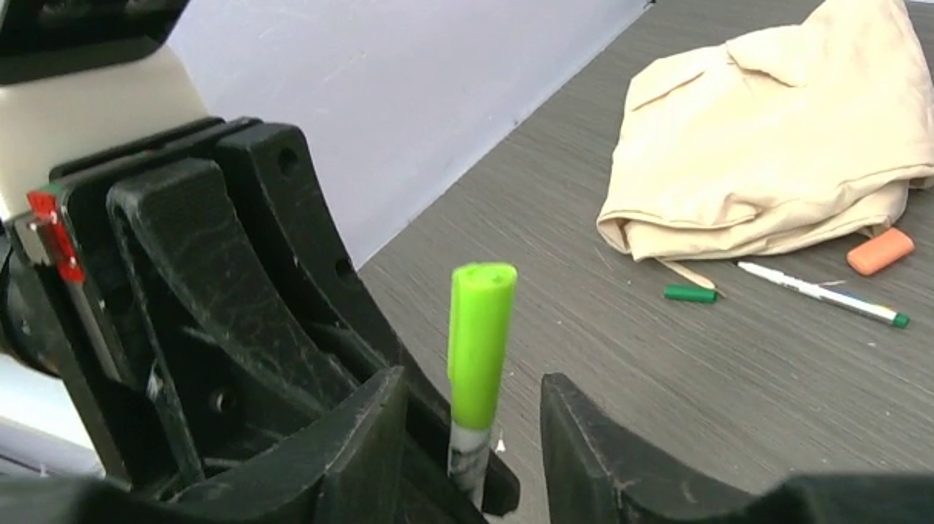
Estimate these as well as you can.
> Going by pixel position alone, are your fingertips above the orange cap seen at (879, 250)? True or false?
false
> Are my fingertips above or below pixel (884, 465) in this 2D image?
above
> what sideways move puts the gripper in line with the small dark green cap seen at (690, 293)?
right by 18.0 cm
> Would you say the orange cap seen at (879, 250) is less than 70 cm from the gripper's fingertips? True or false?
true
